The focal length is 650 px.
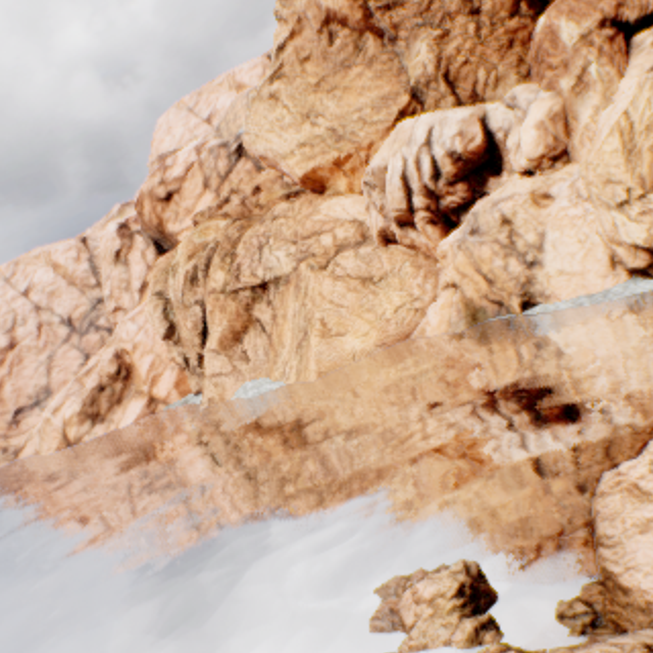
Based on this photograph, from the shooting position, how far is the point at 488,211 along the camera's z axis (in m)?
38.6

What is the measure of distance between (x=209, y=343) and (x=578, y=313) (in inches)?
1249

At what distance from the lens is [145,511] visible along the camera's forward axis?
2814cm

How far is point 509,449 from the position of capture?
1881 centimetres

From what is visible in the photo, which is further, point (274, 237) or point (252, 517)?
point (274, 237)

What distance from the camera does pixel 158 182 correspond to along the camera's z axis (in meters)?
76.7

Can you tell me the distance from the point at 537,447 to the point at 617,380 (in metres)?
4.56

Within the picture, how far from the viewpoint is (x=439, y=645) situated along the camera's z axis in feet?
36.7

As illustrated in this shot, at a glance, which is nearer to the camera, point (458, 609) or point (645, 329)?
point (458, 609)

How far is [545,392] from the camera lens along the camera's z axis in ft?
74.0

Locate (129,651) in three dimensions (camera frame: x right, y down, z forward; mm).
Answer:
(-4934, 8135, 15245)

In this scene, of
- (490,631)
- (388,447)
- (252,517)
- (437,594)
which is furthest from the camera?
(388,447)

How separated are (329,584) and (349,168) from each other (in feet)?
148

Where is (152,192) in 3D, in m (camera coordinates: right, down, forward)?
(-20.94, -15.58, 76.75)

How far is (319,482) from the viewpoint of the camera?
22534 millimetres

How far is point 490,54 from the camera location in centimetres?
4700

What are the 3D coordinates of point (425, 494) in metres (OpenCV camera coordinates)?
(2.62, 4.66, 17.97)

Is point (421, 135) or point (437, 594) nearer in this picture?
point (437, 594)

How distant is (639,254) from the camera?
30863 mm

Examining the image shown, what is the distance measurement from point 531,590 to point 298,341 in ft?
124

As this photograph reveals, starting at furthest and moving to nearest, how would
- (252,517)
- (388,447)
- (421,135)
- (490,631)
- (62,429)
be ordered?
(62,429) → (421,135) → (388,447) → (252,517) → (490,631)

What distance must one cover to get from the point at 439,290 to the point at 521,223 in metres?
9.05

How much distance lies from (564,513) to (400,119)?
41.8 m
